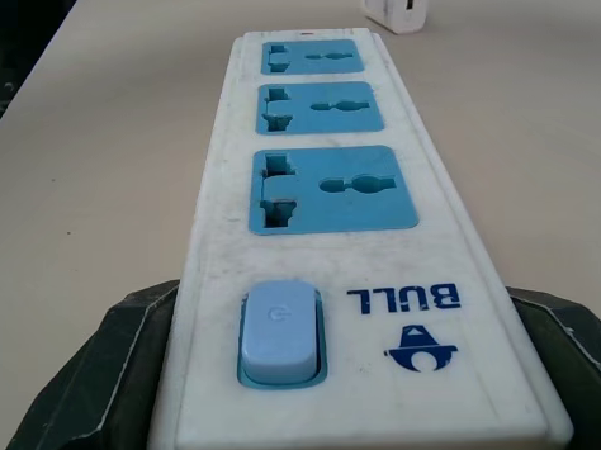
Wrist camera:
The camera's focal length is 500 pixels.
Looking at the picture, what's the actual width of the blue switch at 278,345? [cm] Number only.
1.0
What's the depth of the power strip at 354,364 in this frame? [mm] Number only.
69
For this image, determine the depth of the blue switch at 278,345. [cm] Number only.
6.9
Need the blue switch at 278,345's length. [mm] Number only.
15
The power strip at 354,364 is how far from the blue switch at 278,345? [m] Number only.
0.011
